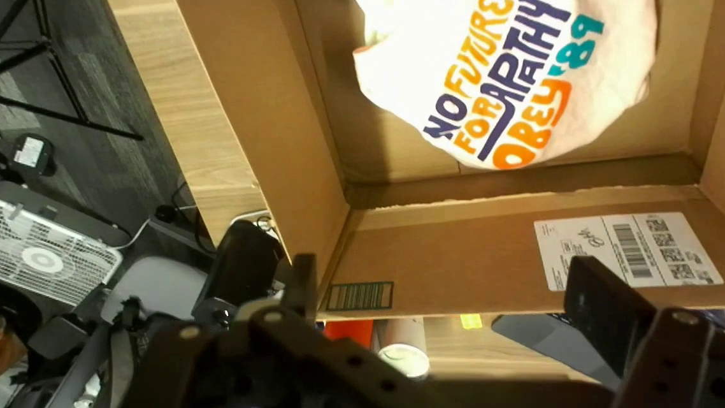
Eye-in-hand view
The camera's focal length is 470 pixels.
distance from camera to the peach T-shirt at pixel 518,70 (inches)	19.9
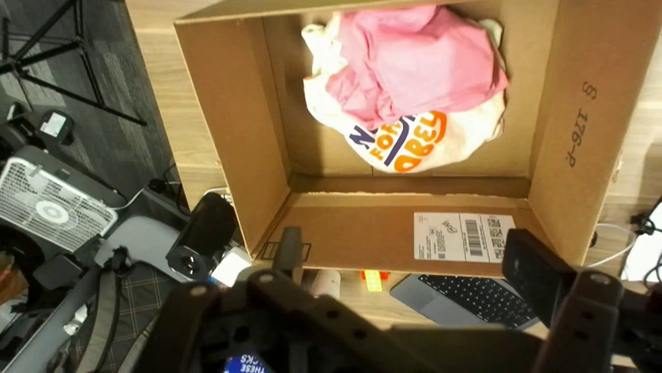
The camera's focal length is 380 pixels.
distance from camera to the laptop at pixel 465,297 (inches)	35.3
